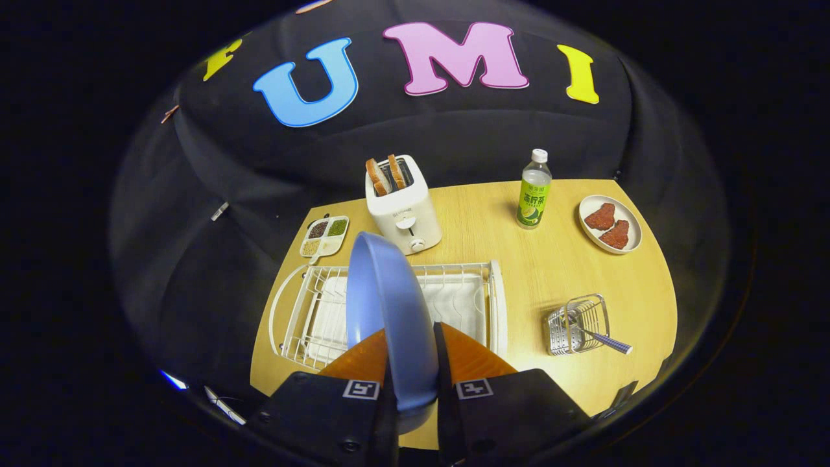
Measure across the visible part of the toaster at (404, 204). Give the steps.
Physical size ≈ 11.1 cm
Opposite edges: (371, 215), (430, 196)
Size in pixels = √((430 - 371)² + (215 - 196)²) = 62 px
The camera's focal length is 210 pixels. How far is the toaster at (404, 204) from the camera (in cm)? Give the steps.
Depth = focal length · physical size / size in pixels = 210 · 11.1 / 62 = 37.6 cm
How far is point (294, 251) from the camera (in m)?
0.584
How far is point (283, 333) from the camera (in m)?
0.402
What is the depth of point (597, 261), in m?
0.346
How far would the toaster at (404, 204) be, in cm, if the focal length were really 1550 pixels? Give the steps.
Depth = focal length · physical size / size in pixels = 1550 · 11.1 / 62 = 277.5 cm
